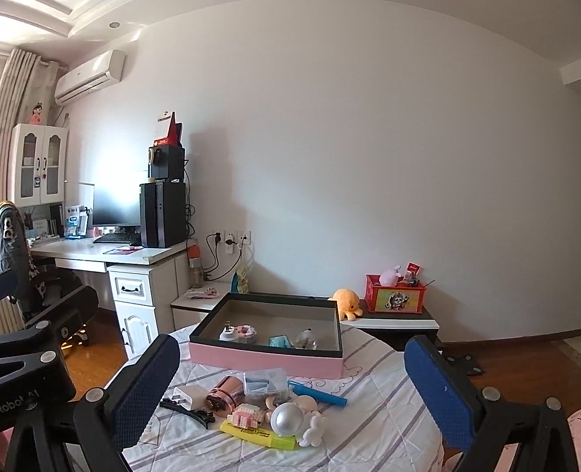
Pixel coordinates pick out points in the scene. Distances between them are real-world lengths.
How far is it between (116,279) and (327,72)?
68.91 inches

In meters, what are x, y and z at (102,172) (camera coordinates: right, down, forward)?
(-1.497, -0.550, 1.740)

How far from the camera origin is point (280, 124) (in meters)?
1.58

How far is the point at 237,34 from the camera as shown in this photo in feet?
5.00

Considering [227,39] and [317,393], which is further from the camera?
[227,39]

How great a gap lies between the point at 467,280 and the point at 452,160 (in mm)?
815

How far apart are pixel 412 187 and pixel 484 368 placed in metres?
1.35

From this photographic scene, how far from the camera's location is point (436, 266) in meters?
1.57

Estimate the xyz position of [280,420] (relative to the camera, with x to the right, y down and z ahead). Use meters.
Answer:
(-0.012, 0.222, 0.273)

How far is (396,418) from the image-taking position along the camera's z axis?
309 millimetres

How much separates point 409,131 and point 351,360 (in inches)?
59.49

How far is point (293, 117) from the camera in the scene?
5.140ft

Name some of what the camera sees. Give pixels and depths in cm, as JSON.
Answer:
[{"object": "red box", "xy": [396, 298], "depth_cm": 140.5}]

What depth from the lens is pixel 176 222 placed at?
1498 mm

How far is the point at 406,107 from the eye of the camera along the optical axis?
1.49 m

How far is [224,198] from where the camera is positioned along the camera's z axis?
1.66 meters

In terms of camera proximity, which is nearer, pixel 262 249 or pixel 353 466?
pixel 353 466

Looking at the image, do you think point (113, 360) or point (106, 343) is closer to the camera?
point (113, 360)
